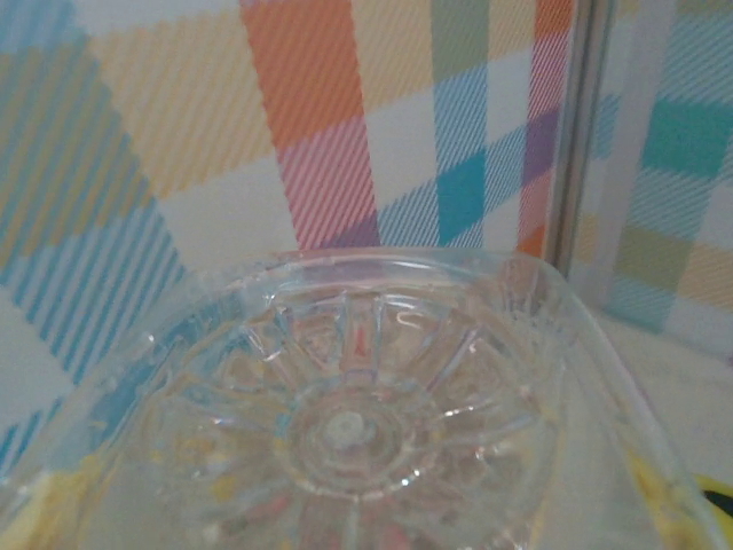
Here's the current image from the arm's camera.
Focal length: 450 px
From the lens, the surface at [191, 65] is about 9.7 inches away.
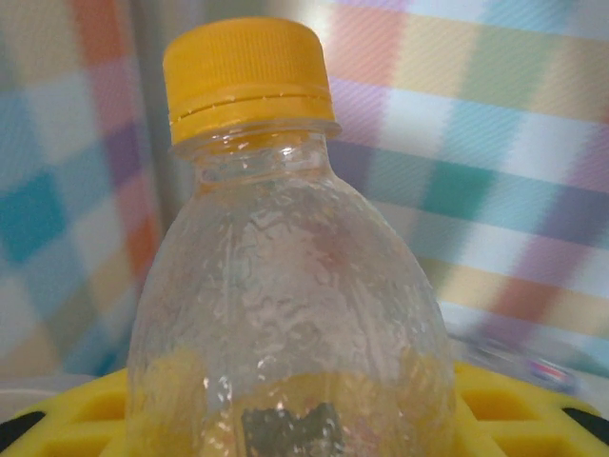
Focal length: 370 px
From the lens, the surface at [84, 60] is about 17.1 inches away.
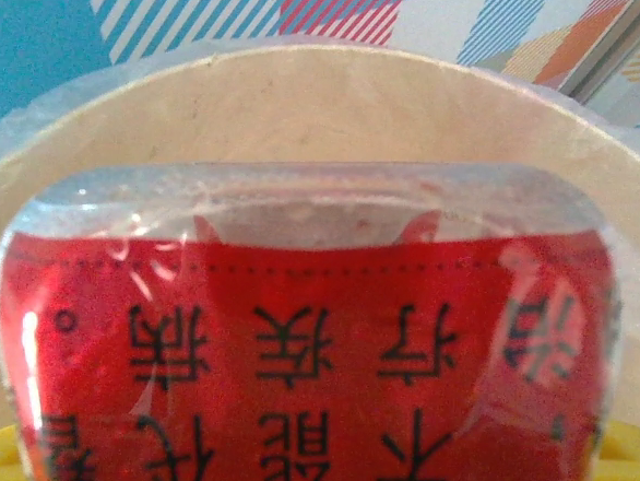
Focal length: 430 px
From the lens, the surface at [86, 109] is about 5.0 inches away.
